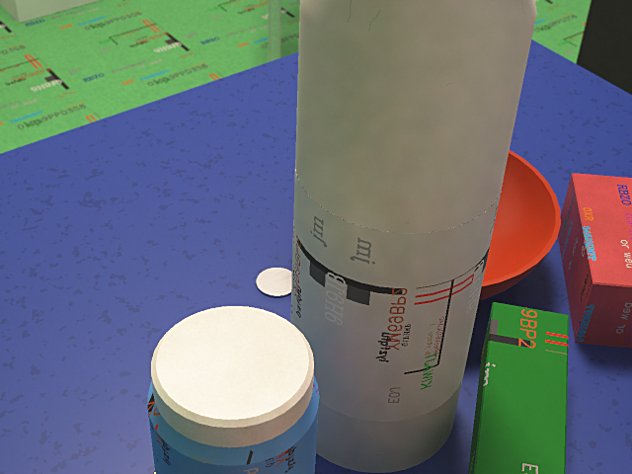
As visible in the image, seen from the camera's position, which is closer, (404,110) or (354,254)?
(404,110)

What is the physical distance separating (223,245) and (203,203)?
0.145 feet

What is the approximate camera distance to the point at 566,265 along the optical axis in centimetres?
58.8

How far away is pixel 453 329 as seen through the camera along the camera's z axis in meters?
0.424

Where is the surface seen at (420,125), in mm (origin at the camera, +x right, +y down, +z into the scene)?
(37, -40, 343)

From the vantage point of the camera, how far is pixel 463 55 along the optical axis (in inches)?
12.86

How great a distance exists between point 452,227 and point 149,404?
135 millimetres

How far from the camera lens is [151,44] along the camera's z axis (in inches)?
104.39

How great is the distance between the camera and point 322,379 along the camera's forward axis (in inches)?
17.56

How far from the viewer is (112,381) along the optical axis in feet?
1.686

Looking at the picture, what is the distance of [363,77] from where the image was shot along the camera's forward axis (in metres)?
0.336

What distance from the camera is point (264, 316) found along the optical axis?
37.0cm

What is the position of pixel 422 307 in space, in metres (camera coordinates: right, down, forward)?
(0.045, 0.030, 0.403)

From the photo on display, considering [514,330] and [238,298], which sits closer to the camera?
[514,330]

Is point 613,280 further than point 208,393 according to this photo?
Yes

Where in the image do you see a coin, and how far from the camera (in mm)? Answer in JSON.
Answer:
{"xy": [275, 282], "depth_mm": 575}

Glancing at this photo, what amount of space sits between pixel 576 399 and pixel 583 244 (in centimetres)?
9.0

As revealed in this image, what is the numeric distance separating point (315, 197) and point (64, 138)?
35.1 centimetres
